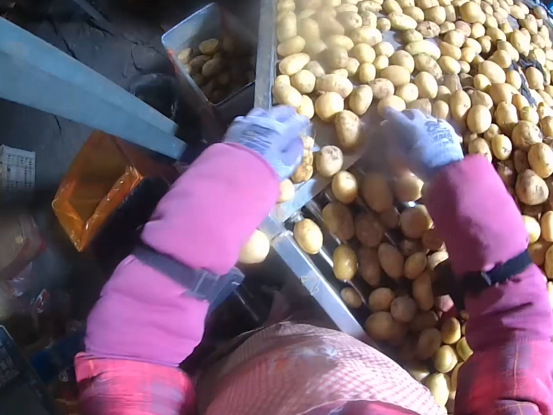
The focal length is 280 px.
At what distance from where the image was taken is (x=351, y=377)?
0.156m

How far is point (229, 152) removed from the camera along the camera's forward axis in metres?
0.256

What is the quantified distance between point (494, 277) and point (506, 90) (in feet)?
1.138

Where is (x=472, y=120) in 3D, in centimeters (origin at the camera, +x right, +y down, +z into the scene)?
(31.3, -14.7, 34.8)

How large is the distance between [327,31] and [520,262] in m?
0.447

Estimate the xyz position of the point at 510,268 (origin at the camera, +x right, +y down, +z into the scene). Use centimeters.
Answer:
(24.8, 5.7, 20.9)

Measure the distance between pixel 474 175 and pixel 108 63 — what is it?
208.1cm

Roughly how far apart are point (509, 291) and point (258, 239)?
12.32 inches

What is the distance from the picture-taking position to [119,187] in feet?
2.028

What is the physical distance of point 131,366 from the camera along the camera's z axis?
0.577 feet

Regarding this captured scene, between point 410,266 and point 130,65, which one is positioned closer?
point 410,266

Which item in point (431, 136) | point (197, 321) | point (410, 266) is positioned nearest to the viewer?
point (197, 321)

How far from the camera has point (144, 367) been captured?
18.2 centimetres

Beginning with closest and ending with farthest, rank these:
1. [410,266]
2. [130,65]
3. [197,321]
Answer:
1. [197,321]
2. [410,266]
3. [130,65]

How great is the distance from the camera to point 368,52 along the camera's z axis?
41.0 cm

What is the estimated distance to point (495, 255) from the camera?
0.217 m

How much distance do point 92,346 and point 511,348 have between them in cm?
38.5

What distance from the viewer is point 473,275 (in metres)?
0.256

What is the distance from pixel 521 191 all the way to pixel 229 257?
41.1 centimetres

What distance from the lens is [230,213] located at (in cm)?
25.0

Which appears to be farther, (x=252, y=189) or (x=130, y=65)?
(x=130, y=65)

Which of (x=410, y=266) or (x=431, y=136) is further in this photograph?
(x=410, y=266)

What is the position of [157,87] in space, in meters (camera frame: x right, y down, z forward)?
(-0.554, -0.577, 1.139)
